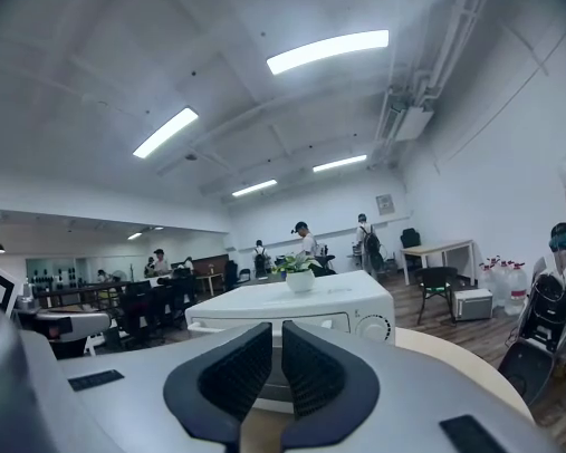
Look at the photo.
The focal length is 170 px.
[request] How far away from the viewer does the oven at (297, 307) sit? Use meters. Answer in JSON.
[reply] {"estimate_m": 0.26}
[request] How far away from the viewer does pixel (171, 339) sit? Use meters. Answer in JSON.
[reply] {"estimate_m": 1.99}
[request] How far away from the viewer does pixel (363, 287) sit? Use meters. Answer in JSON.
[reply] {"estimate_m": 0.28}
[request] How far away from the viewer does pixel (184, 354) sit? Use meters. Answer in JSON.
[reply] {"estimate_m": 0.06}
